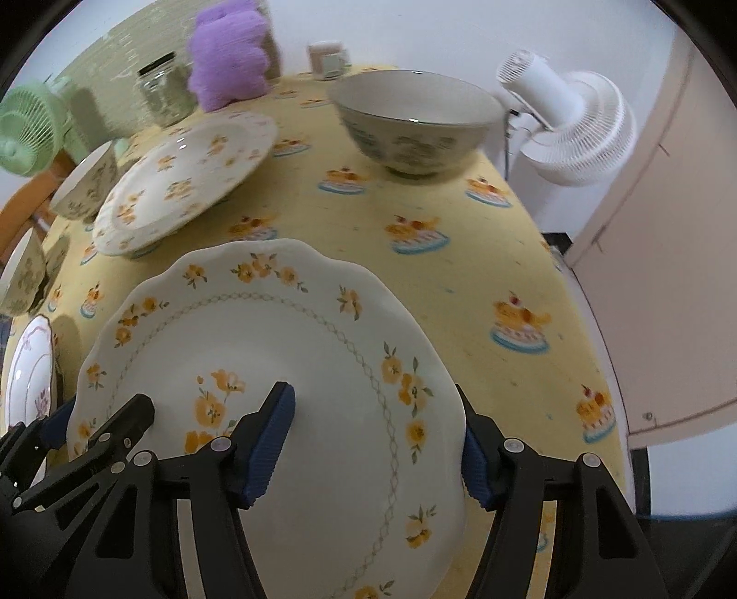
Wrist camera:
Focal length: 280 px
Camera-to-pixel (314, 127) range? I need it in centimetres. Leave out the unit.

25.3

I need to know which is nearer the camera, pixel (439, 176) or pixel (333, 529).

pixel (333, 529)

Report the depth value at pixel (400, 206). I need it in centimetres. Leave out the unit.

19.2

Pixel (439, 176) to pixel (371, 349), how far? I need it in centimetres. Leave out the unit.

16.8

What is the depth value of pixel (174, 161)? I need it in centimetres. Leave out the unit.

23.3

